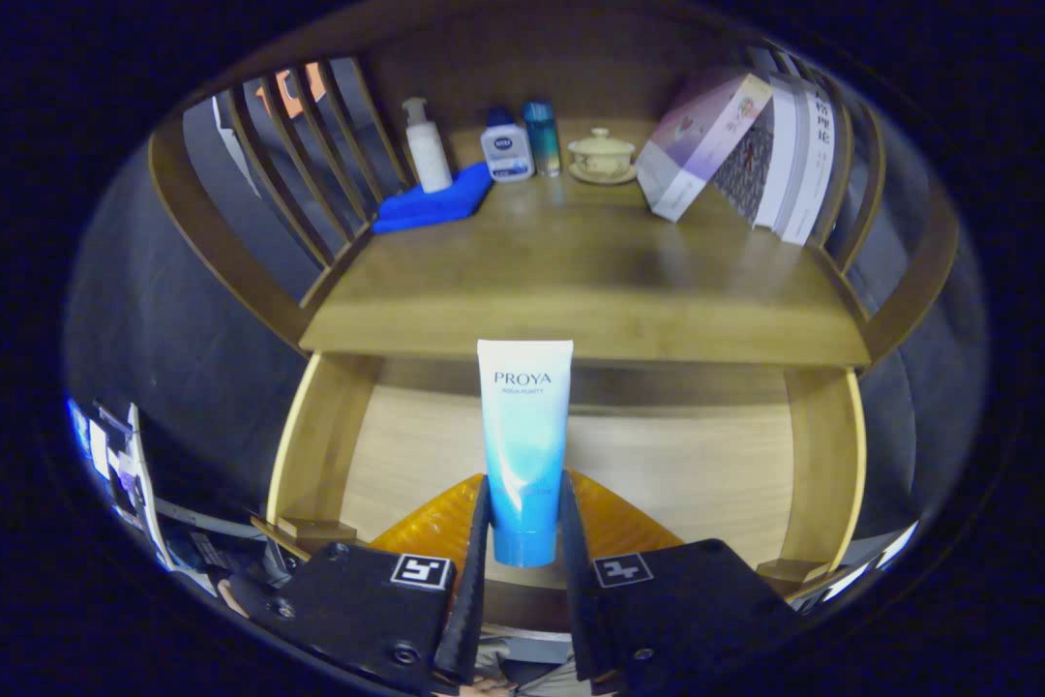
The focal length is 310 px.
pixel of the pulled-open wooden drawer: (675,465)
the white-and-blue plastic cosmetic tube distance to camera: 121 millimetres
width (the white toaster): not found
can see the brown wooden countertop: true
